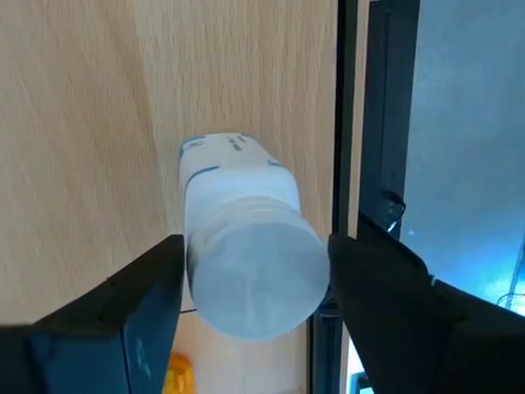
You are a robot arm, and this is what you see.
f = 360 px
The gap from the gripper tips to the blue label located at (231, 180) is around 1 in.
